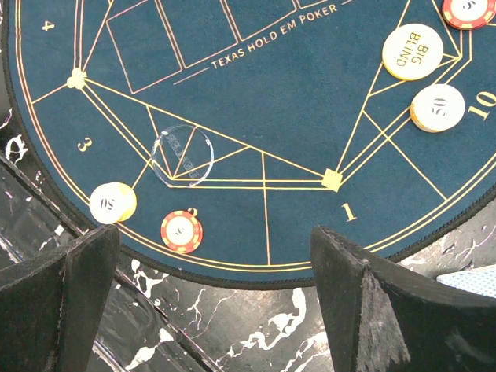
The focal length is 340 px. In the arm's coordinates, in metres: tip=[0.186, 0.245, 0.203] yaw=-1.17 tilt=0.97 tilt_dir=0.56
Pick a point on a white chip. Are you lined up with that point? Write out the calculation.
White chip: pixel (413, 49)
Going straight down, the gripper lands at: (262, 224)
Offset right in the picture ≈ 0.139 m
Offset up in the picture ≈ 0.157 m
Picture right, in the arm's axes = (cos(yaw), sin(yaw)) = (cos(-1.17), sin(-1.17)) = (0.390, -0.921)
Picture up, in the arm's axes = (-sin(yaw), cos(yaw)) = (0.921, 0.390)
Move = offset right × picture right + offset up × picture up = 0.139 × (0.390, -0.921) + 0.157 × (0.921, 0.390) = (0.199, -0.067) m
Goal = tip + move = (0.186, 0.245) + (0.199, -0.067) = (0.385, 0.178) m
Distance to move = √(0.199² + (-0.067)²) = 0.210 m
Lined up (within 0.02 m)? 0.210 ≥ 0.02, so no
